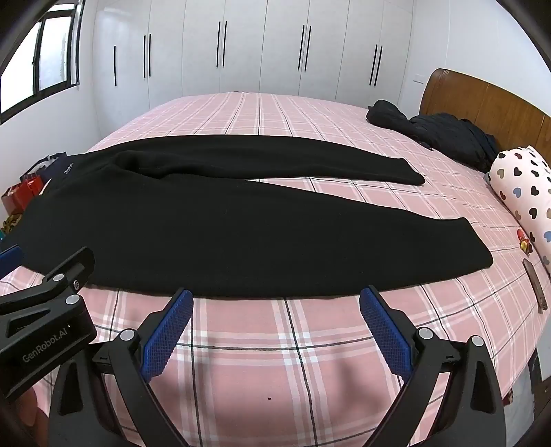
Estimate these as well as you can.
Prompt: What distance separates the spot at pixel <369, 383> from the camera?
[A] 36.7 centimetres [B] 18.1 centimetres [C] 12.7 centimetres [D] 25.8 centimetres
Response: C

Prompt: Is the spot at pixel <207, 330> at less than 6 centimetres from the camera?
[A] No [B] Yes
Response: A

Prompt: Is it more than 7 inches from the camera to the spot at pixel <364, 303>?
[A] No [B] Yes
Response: A

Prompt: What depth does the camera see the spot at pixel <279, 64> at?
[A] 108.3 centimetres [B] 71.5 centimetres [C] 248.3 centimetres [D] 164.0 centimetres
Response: D

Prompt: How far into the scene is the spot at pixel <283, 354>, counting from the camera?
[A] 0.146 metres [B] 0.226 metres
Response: A

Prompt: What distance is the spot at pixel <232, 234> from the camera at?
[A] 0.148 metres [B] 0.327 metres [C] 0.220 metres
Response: C

